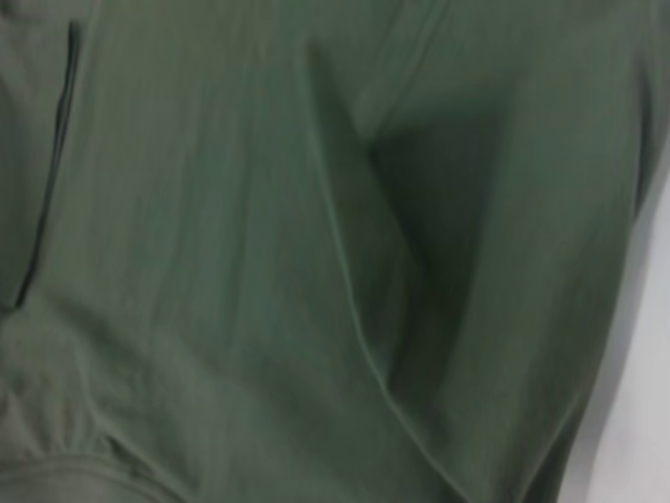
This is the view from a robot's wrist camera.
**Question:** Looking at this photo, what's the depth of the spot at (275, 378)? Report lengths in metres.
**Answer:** 0.281

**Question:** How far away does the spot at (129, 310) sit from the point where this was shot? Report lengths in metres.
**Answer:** 0.332

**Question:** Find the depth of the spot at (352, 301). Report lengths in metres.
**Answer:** 0.268

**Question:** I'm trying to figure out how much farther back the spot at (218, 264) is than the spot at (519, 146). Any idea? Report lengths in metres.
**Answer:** 0.057

